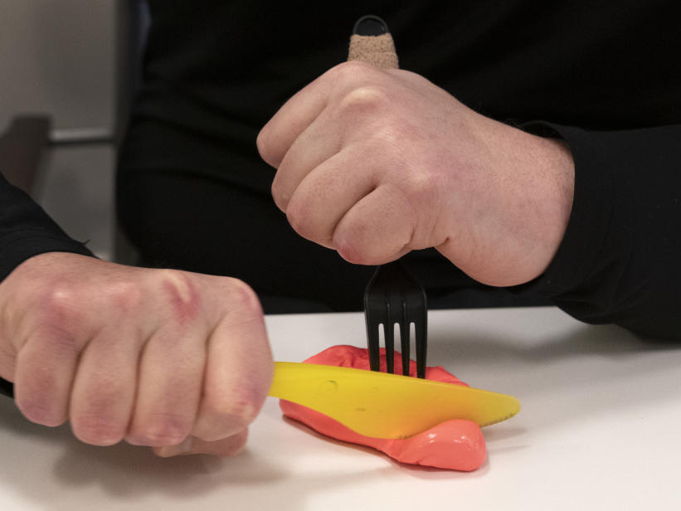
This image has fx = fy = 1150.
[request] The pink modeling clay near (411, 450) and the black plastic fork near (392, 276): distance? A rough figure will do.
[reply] roughly 87mm
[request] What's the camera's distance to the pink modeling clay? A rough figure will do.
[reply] roughly 460mm
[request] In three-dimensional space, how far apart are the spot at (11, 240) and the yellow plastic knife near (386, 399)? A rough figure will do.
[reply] roughly 167mm
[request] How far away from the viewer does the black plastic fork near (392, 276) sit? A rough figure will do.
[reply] roughly 514mm
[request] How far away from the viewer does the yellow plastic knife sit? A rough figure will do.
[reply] roughly 464mm
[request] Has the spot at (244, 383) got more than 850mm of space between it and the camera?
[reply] no
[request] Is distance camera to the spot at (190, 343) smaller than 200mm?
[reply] no
